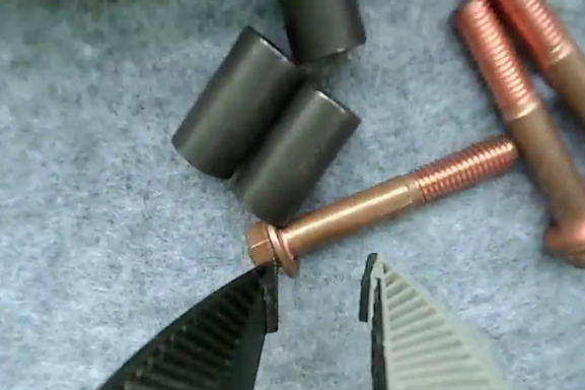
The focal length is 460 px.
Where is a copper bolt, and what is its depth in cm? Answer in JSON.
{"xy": [562, 62], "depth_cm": 10.4}
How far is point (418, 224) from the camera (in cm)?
12.5
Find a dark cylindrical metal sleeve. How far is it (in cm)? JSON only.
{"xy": [253, 82], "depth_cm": 10.0}
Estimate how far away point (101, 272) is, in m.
0.13
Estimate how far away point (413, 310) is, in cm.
10.1
